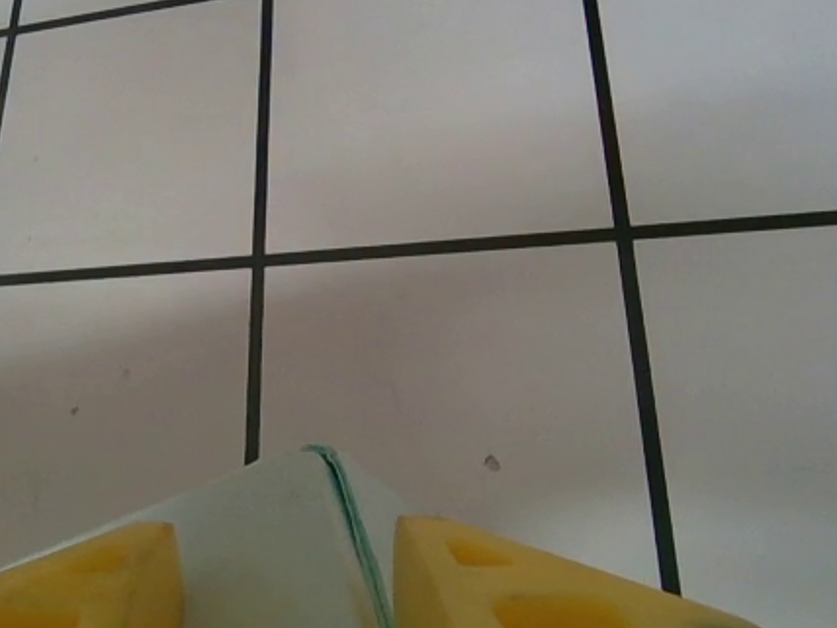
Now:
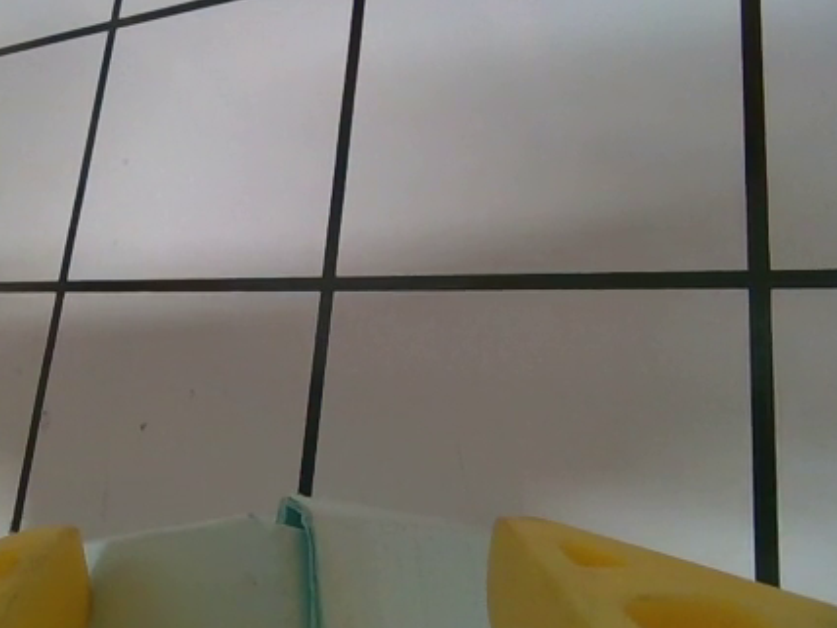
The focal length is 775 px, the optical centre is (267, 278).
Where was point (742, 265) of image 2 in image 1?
[609, 223]
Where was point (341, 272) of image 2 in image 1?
[270, 250]
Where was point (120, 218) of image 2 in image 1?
[32, 213]
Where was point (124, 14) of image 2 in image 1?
[24, 22]
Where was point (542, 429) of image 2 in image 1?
[464, 368]
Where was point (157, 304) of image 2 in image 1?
[81, 292]
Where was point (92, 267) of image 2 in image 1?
[4, 261]
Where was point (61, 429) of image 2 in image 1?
out of view
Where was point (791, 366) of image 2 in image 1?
[652, 298]
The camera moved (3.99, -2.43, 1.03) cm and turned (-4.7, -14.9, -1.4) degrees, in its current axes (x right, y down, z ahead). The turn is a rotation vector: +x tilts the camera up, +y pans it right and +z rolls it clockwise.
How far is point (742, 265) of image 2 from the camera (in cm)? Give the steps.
In image 1: (609, 223)
Lens distortion: small
Without the rotation = (609, 223) rotated by (4.7, 14.9, 1.4) degrees = (896, 156)
Disparity in x = 896 - 742 = 154 px
Pixels from centre = 896 - 267 = 629 px
Depth = (focal length * move right - pixels from centre * move ahead) / disparity = (775 * 3.99 - 629 * 1.03) / 154 = (3092.25 - 647.87) / 154 = 2444.38 / 154 = 15.9 cm
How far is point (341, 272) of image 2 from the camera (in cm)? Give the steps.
In image 1: (270, 250)
Lens distortion: small
Without the rotation = (270, 250) rotated by (4.7, 14.9, 1.4) degrees = (479, 186)
Disparity in x = 479 - 341 = 138 px
Pixels from centre = 479 - 267 = 212 px
Depth = (focal length * move right - pixels from centre * move ahead) / disparity = (775 * 3.99 - 212 * 1.03) / 138 = (3092.25 - 218.36) / 138 = 2873.89 / 138 = 20.8 cm
